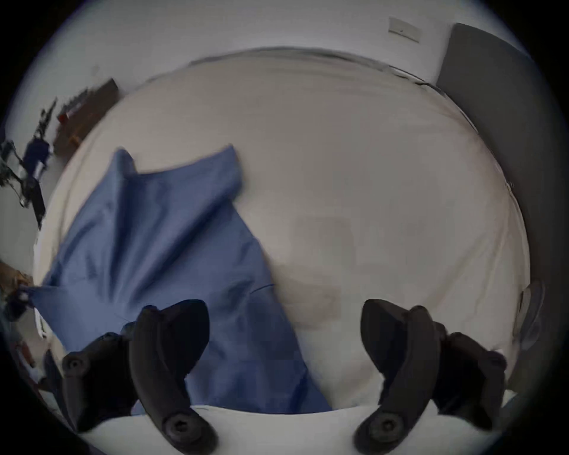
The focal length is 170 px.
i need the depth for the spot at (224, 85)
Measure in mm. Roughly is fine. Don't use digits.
two hundred sixty-six millimetres
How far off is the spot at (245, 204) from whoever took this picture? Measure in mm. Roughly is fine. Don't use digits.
one hundred forty-eight millimetres
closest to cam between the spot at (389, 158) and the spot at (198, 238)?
the spot at (198, 238)
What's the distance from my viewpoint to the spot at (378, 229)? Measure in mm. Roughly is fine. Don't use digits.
one hundred thirty-six millimetres
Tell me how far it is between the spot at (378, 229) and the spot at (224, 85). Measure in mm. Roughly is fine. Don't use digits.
four hundred one millimetres
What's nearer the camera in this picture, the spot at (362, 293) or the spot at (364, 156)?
the spot at (362, 293)
